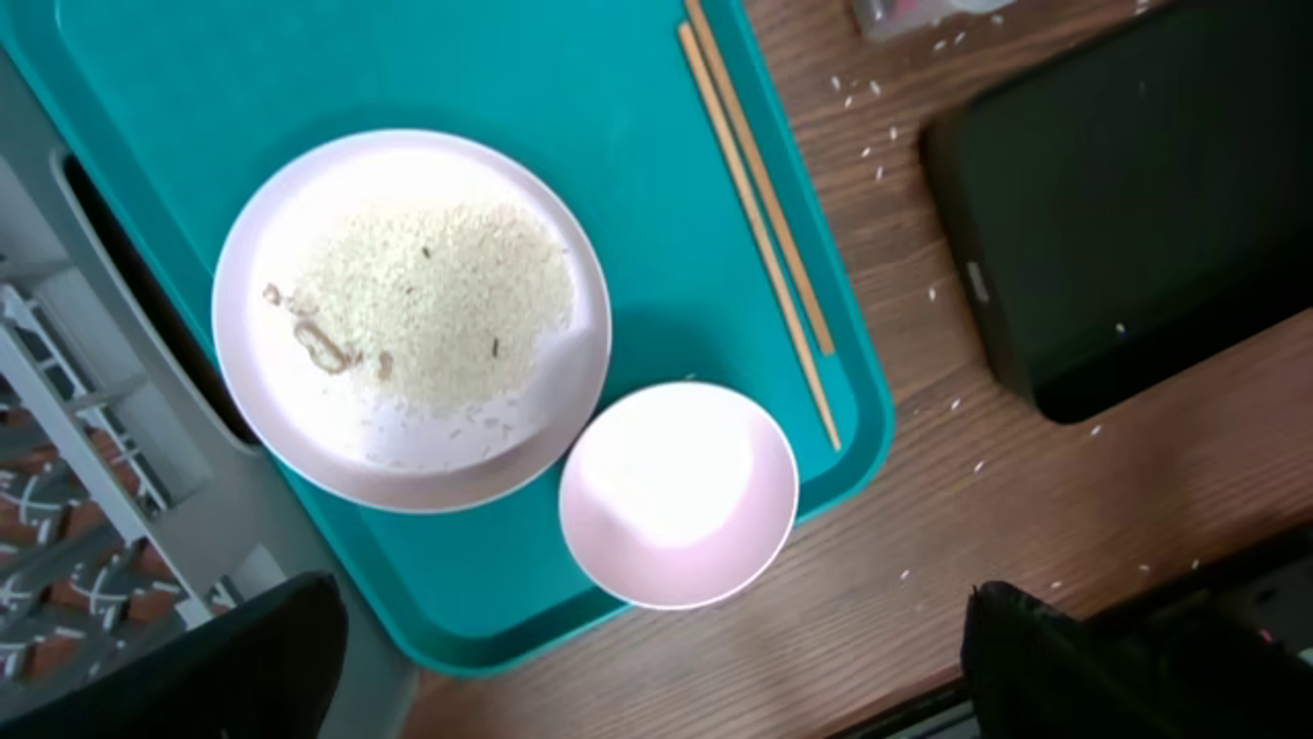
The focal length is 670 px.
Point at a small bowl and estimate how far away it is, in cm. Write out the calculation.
Pixel: (678, 493)
Edge pixels: (561, 494), (799, 494)
Size in the image = 799 - 561 = 238 px
Actual size: about 11.8 cm
Depth = focal length * actual size / size in the image = 670 * 11.8 / 238 = 33.2 cm
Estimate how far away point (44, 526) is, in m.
0.320
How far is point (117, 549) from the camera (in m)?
0.321
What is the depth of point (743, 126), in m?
0.338
